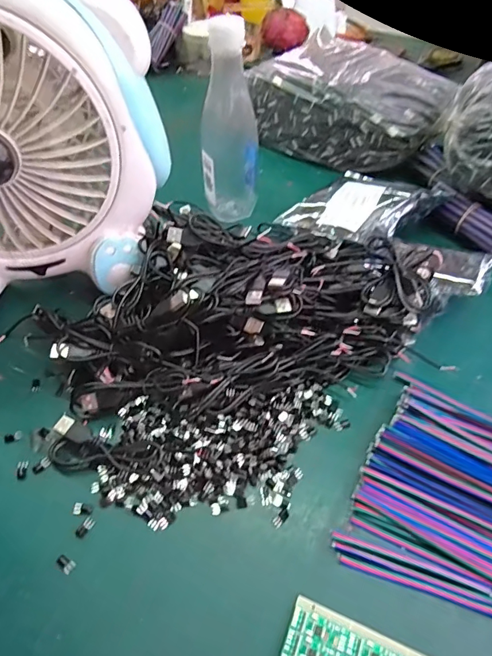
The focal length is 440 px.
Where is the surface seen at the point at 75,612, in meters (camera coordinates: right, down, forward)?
(-0.100, 0.168, 0.260)

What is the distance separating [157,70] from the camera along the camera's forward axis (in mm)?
771

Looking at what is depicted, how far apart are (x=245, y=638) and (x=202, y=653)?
0.081 ft

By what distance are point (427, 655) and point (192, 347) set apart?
0.25 metres

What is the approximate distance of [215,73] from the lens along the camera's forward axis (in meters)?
0.41

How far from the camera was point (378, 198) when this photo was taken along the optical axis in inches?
18.45

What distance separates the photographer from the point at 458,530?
285 millimetres

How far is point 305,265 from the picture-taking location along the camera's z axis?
0.39 meters

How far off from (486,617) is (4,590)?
0.29 meters

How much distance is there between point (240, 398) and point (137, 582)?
5.45 inches

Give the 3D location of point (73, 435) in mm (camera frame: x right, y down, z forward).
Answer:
(-126, 78, 320)

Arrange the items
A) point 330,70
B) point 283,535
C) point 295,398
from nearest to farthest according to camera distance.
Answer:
point 283,535 → point 295,398 → point 330,70

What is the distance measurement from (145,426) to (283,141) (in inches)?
17.12

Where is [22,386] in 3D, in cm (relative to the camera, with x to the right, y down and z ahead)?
(-18.4, 4.8, 36.3)

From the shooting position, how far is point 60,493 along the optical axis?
305 mm

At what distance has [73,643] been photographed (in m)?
0.25

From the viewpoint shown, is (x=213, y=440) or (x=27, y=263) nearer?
(x=213, y=440)

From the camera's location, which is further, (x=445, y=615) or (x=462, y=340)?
(x=462, y=340)

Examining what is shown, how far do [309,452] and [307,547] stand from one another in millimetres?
66

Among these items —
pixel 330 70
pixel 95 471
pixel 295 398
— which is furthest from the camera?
pixel 330 70

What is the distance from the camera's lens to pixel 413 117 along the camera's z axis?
520 millimetres

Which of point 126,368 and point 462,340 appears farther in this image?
point 462,340

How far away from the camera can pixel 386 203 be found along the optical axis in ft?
1.51
